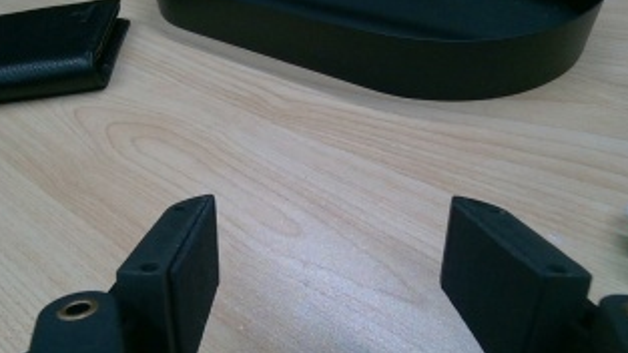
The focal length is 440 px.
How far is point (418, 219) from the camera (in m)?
0.160
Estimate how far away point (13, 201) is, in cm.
18.8
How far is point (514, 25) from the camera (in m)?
0.250
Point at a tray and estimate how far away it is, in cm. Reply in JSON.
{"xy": [448, 29], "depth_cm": 25.4}
